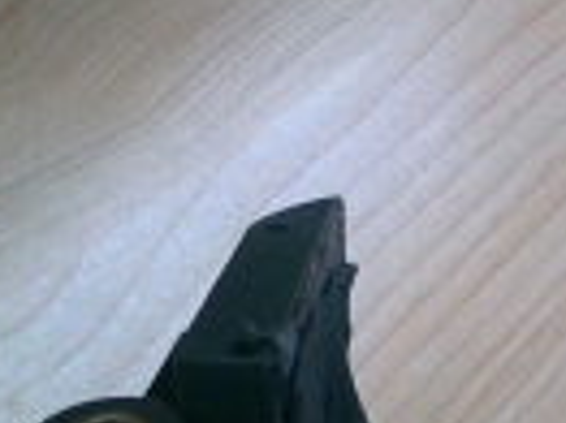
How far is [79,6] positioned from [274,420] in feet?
0.477

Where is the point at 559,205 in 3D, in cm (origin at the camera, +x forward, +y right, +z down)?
(20.5, 6.2, -0.2)

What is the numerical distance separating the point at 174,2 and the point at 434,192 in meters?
0.068

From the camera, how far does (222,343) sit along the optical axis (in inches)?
3.04

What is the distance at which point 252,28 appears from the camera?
0.208 metres

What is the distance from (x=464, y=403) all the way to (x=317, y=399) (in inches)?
4.11

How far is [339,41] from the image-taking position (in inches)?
8.32

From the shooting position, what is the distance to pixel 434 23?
219 mm

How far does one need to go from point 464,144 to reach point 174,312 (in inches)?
2.92

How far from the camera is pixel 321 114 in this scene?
203 mm

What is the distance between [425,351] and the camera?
0.606 feet

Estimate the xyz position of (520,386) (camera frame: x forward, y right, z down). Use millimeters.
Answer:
(185, 48, 36)

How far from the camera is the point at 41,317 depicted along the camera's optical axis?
174 millimetres

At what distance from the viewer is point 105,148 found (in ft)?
0.624

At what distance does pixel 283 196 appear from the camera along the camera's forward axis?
0.193 meters

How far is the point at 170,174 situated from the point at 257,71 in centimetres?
3.1

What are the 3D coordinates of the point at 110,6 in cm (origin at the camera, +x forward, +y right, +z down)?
(20.4, -3.4, -4.2)

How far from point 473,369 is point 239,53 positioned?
8.2 centimetres
